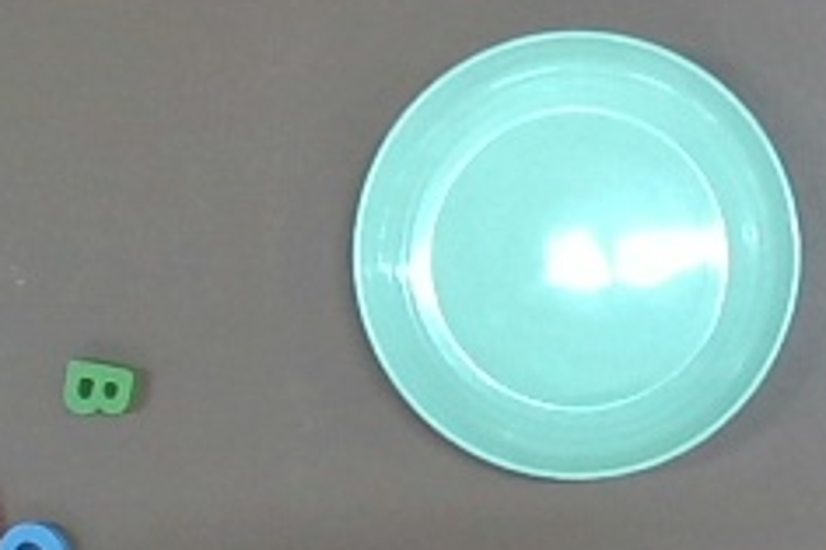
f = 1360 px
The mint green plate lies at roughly 619mm from the camera.
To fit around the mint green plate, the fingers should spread 197mm.
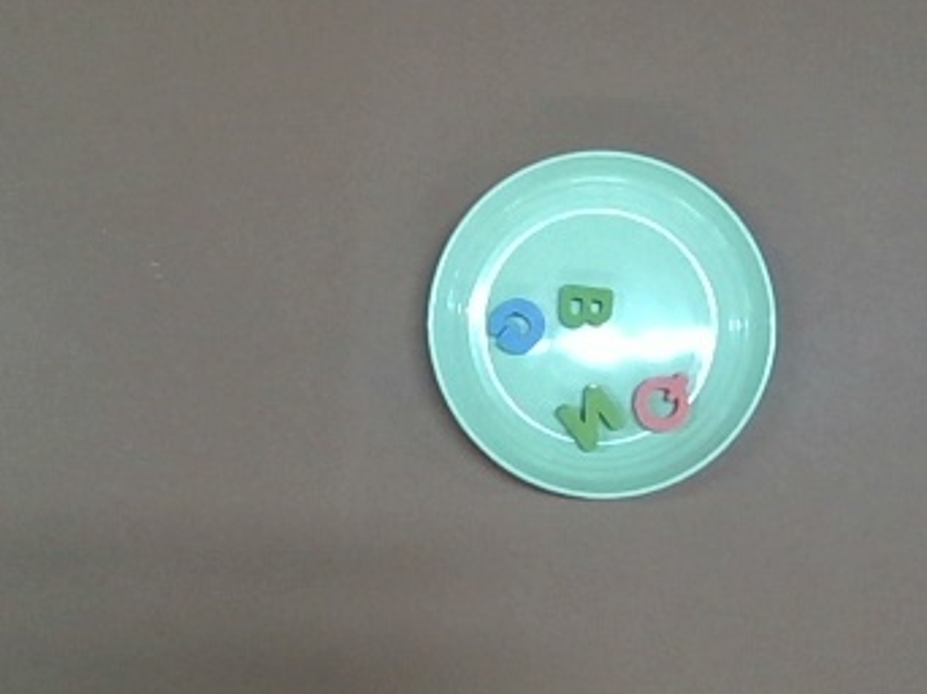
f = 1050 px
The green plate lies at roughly 615mm from the camera.
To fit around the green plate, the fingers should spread 197mm.
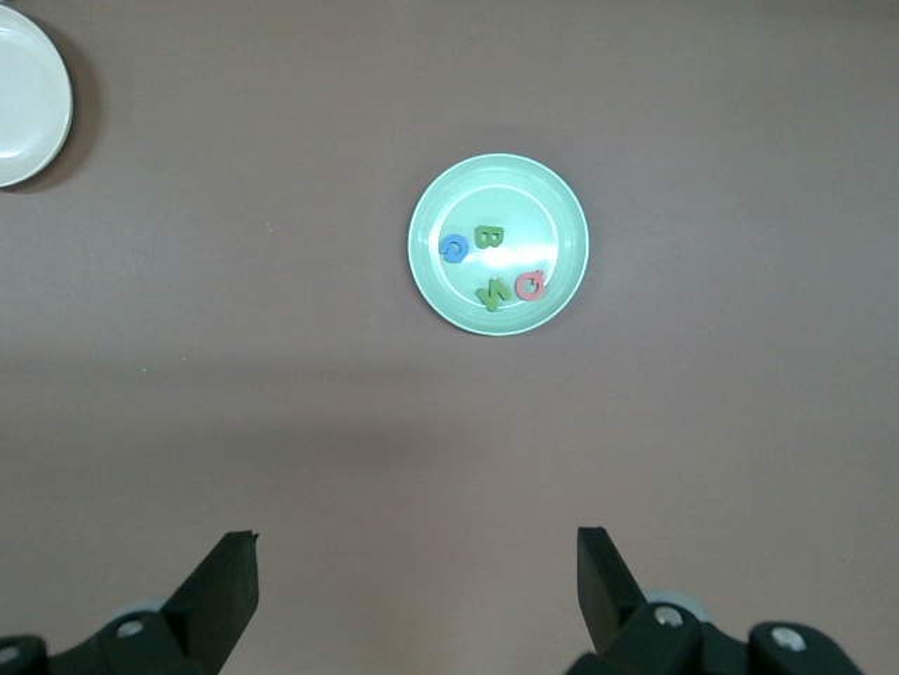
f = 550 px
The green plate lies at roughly 613mm from the camera.
